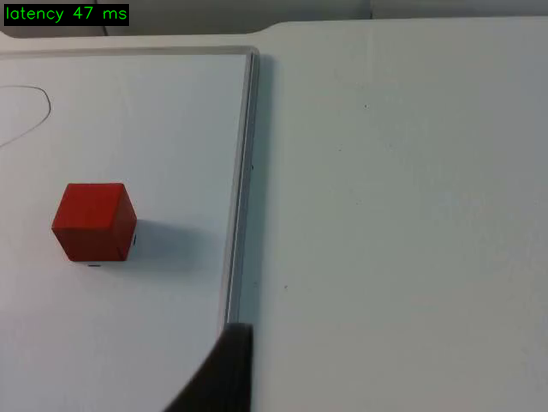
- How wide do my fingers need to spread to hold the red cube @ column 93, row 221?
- Somewhere near 7.4 centimetres.
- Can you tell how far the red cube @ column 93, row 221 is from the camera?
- It's about 42.5 centimetres away.
